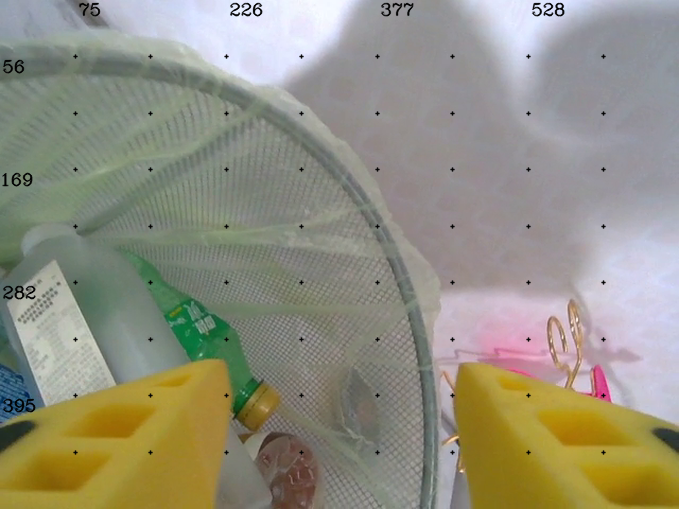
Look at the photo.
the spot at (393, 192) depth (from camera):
461 millimetres.
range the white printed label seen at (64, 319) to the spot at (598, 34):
382 millimetres.
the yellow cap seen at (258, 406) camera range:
242 millimetres.
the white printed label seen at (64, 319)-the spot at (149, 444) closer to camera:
The spot at (149, 444).
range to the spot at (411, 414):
240 millimetres.
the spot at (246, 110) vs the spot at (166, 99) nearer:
The spot at (166, 99).
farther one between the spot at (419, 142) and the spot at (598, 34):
The spot at (419, 142).
